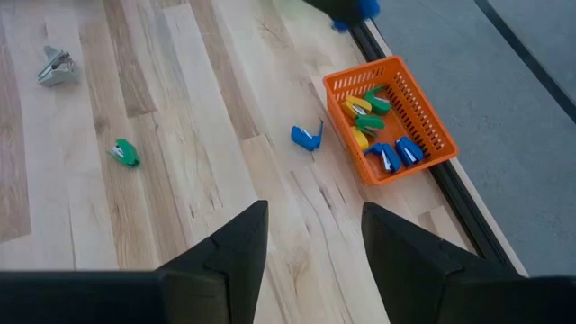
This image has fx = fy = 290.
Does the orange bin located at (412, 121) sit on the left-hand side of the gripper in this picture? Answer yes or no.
No.

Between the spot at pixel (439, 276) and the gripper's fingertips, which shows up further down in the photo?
The spot at pixel (439, 276) is further down in the photo.

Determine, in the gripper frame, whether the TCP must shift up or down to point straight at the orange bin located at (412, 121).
To aim directly at the orange bin located at (412, 121), the end effector must shift, in its own frame, down.

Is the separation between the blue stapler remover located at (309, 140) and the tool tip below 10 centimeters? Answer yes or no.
No.

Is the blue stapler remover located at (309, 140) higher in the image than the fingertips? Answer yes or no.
Yes.

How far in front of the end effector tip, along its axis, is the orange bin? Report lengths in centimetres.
The fingertips would come level with the orange bin after a forward move of 29.0 centimeters.

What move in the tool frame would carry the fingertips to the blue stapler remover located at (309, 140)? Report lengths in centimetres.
The TCP reaches the blue stapler remover located at (309, 140) after a tool-frame translation of 1.6 centimeters to the right, 5.1 centimeters down and 27.1 centimeters forward.

